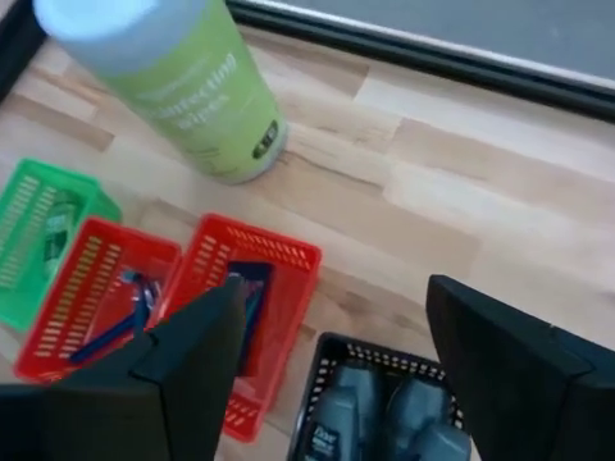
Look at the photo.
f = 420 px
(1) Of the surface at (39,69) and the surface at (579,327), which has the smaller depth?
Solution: For the surface at (39,69) versus the surface at (579,327), closer to the camera is the surface at (579,327).
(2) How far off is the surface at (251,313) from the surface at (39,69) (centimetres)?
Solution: The direct distance between the surface at (39,69) and the surface at (251,313) works out to 46.2 centimetres.
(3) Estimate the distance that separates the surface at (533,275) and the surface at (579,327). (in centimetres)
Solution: Straight-line distance, the surface at (533,275) to the surface at (579,327): 4.9 centimetres.
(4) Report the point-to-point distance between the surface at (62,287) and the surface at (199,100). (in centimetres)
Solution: The 3D distance between the surface at (62,287) and the surface at (199,100) comes to 22.2 centimetres.
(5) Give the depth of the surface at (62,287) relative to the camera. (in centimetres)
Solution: From the lens, the surface at (62,287) is about 38.0 centimetres away.
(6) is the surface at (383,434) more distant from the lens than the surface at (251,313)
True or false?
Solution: false
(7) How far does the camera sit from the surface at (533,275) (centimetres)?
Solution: From where the picture was taken, the surface at (533,275) is about 33.8 centimetres away.
